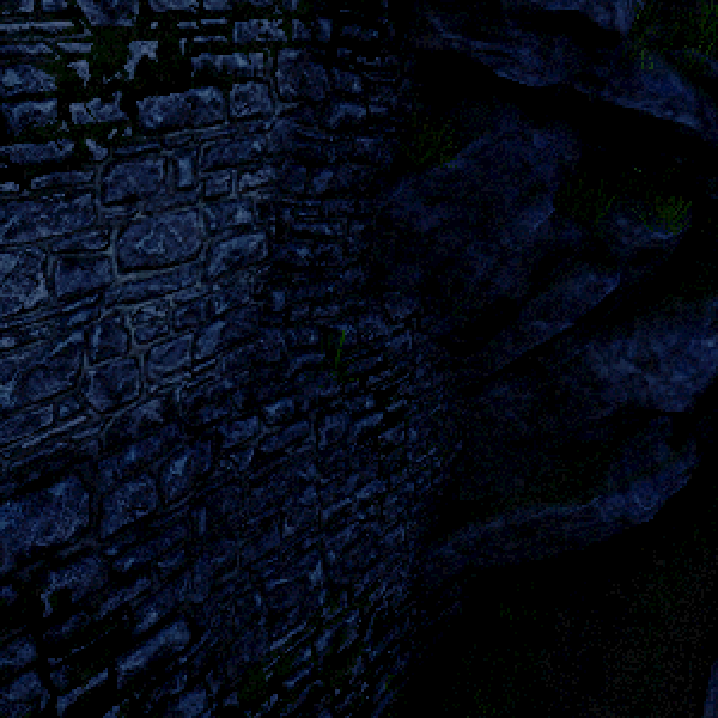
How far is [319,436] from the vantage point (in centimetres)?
1024

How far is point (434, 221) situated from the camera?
1003 cm

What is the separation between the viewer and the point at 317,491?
412 inches

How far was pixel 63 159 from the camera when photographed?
21.7 ft

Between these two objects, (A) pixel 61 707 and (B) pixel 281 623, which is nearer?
(A) pixel 61 707

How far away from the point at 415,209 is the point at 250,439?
3407 millimetres

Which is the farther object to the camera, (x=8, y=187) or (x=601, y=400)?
(x=601, y=400)

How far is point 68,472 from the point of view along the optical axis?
802cm

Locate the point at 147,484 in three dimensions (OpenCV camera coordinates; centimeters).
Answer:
(-198, 114, 840)

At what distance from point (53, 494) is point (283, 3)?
5058 millimetres

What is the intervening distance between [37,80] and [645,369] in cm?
900

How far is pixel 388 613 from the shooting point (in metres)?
12.5

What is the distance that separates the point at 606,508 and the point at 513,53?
7.09 metres

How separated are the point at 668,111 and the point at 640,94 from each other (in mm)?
576

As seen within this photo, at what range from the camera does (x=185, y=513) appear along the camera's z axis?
8.92m

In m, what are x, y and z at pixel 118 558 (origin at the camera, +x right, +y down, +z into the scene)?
(-2.19, 1.81, 8.37)

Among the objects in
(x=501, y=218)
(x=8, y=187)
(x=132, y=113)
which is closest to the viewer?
(x=8, y=187)

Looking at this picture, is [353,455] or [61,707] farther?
[353,455]

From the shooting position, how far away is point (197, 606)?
9.54 m

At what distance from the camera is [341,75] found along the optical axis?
8.28 metres

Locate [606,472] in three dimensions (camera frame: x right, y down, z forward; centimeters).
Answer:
(392, 174, 1190)

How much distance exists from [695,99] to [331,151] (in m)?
6.25

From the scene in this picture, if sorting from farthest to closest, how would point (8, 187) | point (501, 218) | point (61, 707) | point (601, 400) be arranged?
point (601, 400)
point (501, 218)
point (61, 707)
point (8, 187)
